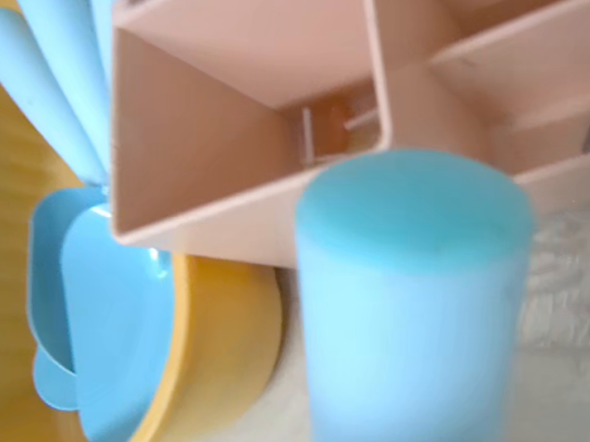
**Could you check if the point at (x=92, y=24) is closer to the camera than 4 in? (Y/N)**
N

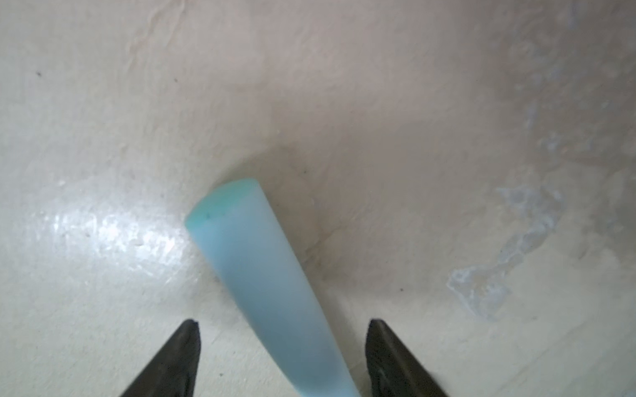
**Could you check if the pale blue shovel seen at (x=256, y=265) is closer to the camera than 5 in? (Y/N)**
Y

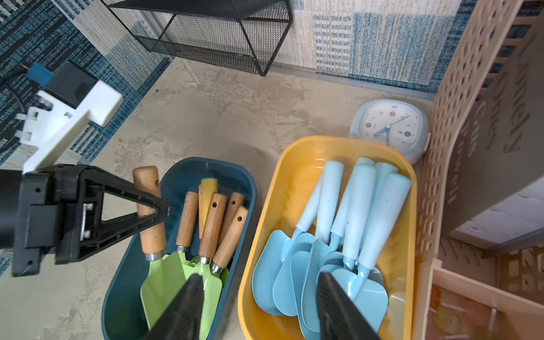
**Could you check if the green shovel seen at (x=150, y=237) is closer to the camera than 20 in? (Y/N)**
Y

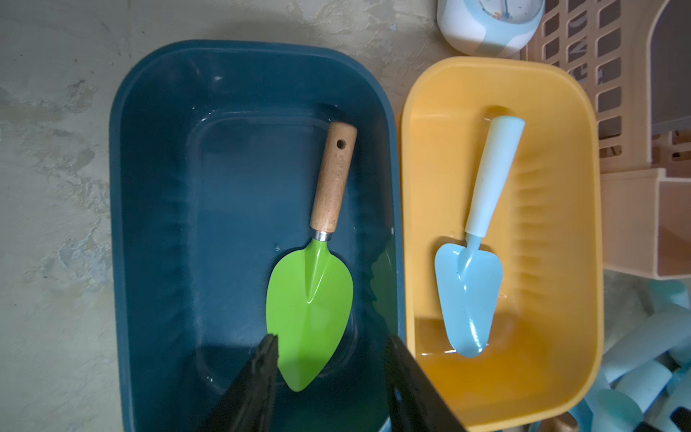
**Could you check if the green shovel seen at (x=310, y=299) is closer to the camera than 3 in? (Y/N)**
N

